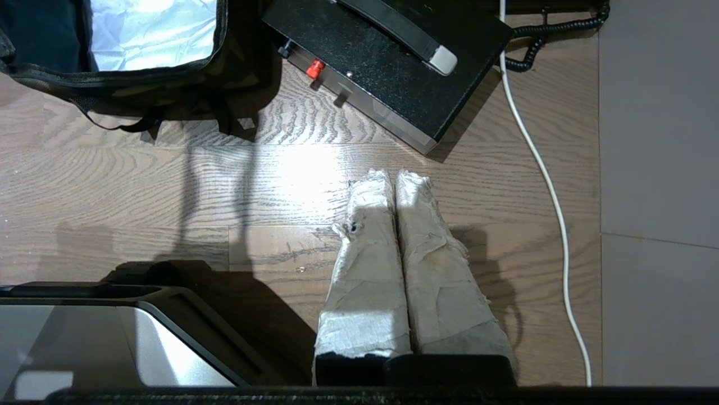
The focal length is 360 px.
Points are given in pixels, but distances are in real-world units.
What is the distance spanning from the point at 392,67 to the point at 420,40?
4.4cm

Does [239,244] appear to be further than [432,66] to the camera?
Yes

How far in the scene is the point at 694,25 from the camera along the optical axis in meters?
0.403

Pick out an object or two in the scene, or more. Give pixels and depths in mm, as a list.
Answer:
- case (388, 51): 437 mm

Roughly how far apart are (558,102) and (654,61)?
0.132 metres

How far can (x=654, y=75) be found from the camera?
460 millimetres

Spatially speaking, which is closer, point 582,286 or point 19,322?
point 19,322

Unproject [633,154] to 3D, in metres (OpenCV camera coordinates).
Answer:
(0.377, -0.069, 0.499)

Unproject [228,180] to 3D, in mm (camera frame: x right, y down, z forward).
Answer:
(-218, -40, 594)

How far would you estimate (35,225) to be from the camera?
23.79 inches

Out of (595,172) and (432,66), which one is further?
(595,172)

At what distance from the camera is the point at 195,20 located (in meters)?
0.588

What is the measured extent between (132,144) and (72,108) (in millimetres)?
122

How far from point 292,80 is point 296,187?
0.570 feet

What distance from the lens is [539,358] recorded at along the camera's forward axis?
1.932ft

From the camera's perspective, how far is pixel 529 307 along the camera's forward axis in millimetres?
584

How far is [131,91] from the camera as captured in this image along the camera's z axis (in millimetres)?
461

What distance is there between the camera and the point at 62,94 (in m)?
0.475
